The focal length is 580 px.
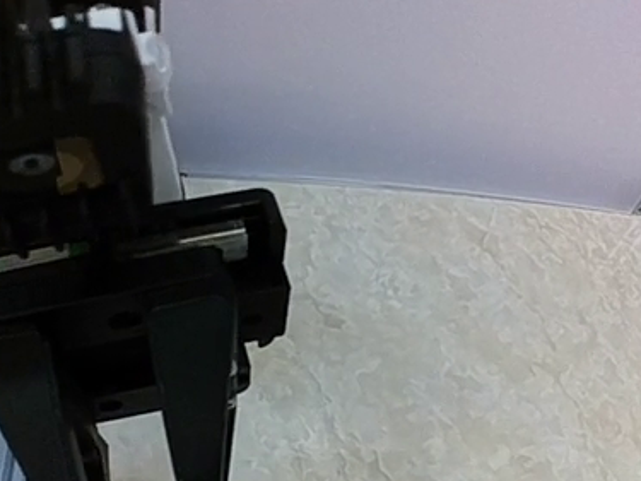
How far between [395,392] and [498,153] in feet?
1.149

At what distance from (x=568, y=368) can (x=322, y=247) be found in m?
0.269

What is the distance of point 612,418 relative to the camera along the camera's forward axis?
486 mm

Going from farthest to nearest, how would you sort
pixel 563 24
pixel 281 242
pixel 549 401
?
pixel 563 24 > pixel 549 401 > pixel 281 242

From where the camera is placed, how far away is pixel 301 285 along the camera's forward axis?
53.7 centimetres

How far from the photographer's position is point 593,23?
551 millimetres

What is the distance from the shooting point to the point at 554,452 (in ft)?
1.495

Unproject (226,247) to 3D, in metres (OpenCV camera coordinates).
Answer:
(-0.024, 0.002, 0.147)

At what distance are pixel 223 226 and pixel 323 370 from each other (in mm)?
352

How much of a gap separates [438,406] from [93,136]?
1.465 ft

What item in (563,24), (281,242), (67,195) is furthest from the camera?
(563,24)

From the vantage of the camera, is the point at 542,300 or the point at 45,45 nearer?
the point at 45,45

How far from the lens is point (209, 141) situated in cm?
64.2

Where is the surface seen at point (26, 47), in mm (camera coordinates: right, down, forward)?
(-35, -24, 62)

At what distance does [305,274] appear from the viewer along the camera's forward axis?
1.790ft

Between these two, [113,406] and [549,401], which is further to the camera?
[549,401]

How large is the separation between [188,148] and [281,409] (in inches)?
13.12

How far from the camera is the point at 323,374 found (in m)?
0.478

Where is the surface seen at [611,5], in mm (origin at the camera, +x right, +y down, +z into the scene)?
(305, -254, 535)

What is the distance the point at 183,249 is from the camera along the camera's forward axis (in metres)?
0.138

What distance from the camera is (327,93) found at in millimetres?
611

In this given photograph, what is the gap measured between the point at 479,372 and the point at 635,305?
234mm

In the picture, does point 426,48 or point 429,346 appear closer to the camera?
point 429,346
